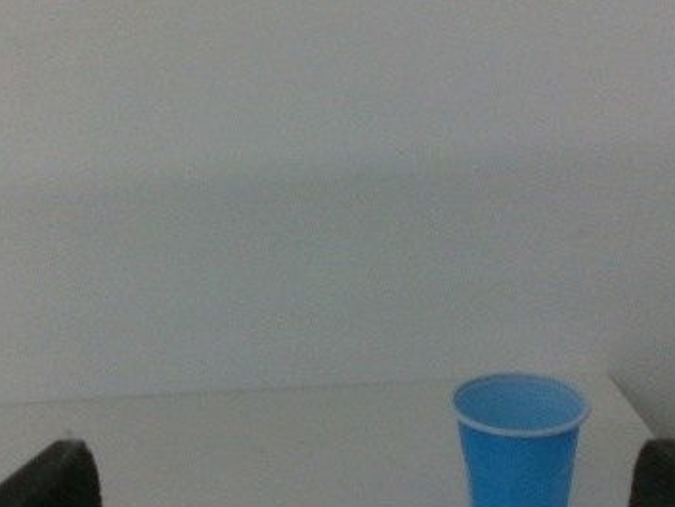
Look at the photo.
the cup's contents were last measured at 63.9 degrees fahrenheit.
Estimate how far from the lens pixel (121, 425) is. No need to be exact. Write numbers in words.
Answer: Sixty-two centimetres
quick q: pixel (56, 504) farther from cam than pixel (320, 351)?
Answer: No
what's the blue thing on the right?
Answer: it's a cup with an open top and a rolled rim.
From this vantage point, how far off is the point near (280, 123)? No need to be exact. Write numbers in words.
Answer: Sixty-one centimetres
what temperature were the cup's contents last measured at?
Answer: they were last measured at 63.9 degrees fahrenheit.
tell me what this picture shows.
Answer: a blue cup stands toward the right of a pale, mostly empty surface against a plain wall, with the dark tips of a gripper poking in at the lower corners.
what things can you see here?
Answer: there's a blue cup on a pale surface, a plain pale wall behind it, and dark gripper tips at the bottom corners.
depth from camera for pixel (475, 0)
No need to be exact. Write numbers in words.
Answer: Fifty-nine centimetres
